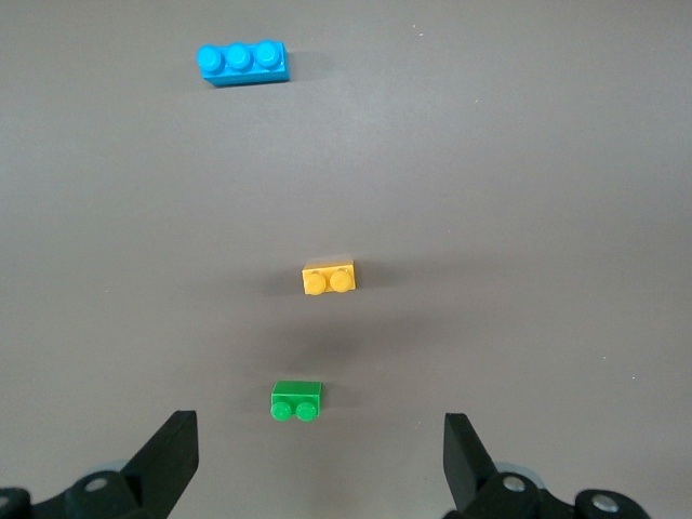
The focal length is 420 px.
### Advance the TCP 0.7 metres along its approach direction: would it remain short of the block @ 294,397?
No.

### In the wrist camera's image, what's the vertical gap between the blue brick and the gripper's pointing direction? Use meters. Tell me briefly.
Roughly 0.253 metres up.

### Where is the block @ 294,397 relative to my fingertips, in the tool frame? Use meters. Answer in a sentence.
It's 0.062 metres left, 0.144 metres down and 0.370 metres forward.

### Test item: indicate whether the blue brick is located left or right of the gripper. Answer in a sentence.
It's left for the blue brick.

